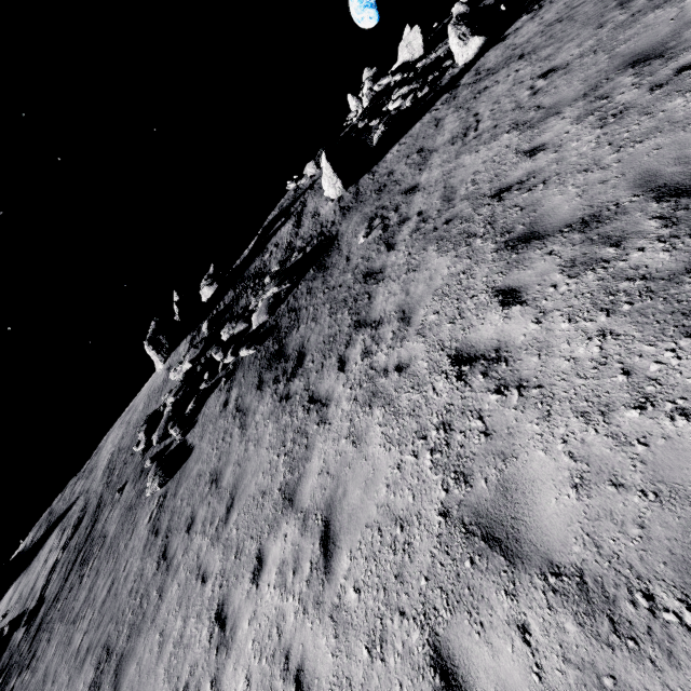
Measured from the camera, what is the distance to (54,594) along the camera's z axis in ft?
44.8

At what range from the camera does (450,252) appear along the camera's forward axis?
6.86 m

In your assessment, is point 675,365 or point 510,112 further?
point 510,112

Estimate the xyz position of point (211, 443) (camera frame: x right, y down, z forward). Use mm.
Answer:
(-4316, 3137, 11094)

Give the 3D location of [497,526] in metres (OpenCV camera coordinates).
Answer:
(1.32, 1.58, 3.01)

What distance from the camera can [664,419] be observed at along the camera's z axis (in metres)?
2.51

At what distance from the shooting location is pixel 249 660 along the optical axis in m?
4.64

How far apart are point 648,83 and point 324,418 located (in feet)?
25.2

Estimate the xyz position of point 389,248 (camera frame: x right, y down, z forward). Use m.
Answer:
(1.27, -2.81, 10.06)

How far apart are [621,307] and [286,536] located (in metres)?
5.56

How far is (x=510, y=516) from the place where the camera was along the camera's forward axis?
297 centimetres

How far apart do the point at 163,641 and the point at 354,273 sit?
982 centimetres

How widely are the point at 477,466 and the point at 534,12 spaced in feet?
65.8

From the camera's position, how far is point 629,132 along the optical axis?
16.0ft

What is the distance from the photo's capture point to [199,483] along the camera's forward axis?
1001 cm

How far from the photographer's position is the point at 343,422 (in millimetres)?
6324

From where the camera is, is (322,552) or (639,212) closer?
(639,212)

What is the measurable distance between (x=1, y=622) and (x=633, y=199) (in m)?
27.6

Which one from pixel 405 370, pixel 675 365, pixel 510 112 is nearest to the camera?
pixel 675 365

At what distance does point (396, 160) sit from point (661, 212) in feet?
43.8

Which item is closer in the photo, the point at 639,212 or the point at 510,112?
the point at 639,212

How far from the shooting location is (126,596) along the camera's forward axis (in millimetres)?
9117

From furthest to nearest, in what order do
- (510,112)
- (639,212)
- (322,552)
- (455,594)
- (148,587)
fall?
(510,112)
(148,587)
(322,552)
(639,212)
(455,594)
